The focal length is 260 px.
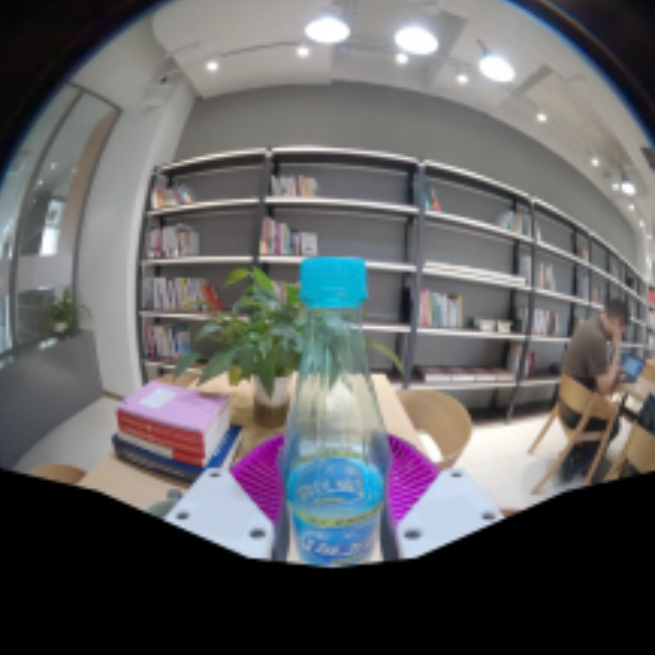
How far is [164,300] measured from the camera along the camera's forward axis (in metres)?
1.859

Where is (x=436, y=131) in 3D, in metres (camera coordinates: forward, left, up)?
(1.734, -0.977, 1.793)

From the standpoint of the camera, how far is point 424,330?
1.737 meters

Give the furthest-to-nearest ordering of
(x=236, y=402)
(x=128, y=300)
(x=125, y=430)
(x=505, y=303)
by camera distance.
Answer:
(x=505, y=303), (x=128, y=300), (x=236, y=402), (x=125, y=430)

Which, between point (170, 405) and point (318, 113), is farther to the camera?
point (318, 113)

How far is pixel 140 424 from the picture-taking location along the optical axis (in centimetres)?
34.7

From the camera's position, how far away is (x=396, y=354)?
80.79 inches

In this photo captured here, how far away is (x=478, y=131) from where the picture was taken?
169.1 cm

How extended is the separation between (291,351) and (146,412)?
29.1cm

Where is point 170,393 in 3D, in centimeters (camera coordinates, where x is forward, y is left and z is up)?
(44.5, 31.3, -13.1)

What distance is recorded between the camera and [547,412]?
6.327 ft

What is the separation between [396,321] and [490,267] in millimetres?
993

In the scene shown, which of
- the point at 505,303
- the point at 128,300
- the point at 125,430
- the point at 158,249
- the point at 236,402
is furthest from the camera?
the point at 505,303

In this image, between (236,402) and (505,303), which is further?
(505,303)

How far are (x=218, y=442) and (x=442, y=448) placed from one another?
66.4 cm

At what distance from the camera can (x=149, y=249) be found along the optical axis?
177.2 centimetres

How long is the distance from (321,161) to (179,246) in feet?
4.249

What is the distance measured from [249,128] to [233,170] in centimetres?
48.1

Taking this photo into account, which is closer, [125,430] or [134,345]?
[125,430]

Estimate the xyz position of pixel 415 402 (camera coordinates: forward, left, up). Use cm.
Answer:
(90.6, -32.0, -27.7)

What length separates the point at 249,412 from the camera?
65.0 cm

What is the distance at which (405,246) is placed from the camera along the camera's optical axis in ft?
6.321

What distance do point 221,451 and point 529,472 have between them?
1.893m
